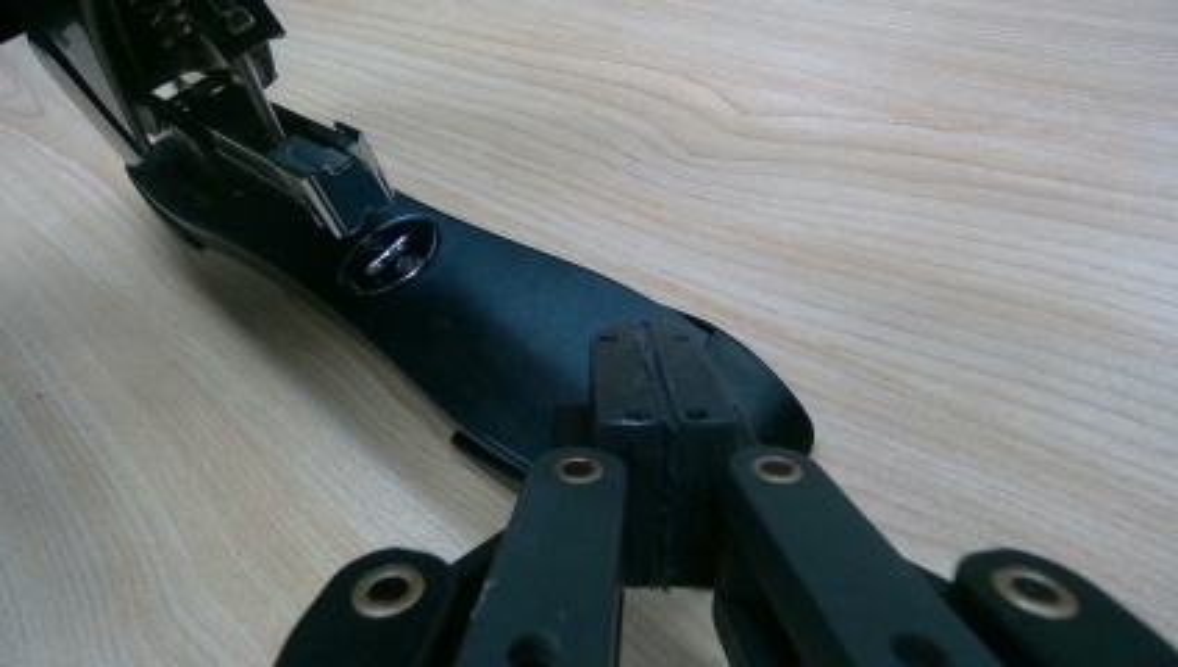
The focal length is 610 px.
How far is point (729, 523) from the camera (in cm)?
6.8
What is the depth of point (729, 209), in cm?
16.6
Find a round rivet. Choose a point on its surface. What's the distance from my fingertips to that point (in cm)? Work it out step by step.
Where the fingertips would meet: at (635, 368), depth ≈ 11.2 cm
Round rivet: at (390, 257), depth ≈ 15.3 cm
Forward = object depth - fingertip depth = 15.3 - 11.2 = 4.1 cm
Right of the fingertips ≈ -5.9 cm
Down from the fingertips ≈ -2.6 cm
Straight-line distance = √(forward² + right² + down²) = √(4.1² + (-5.9)² + (-2.6)²) = 7.6 cm
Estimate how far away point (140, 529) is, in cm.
13.6
